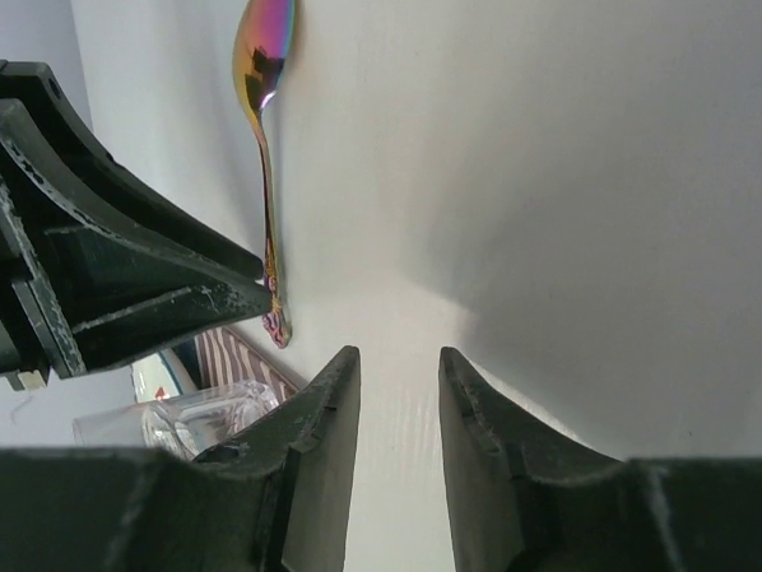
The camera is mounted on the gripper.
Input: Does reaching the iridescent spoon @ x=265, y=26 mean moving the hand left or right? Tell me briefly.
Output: The iridescent spoon @ x=265, y=26? left.
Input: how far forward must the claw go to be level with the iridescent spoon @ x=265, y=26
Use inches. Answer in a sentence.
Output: I'd say 5 in.
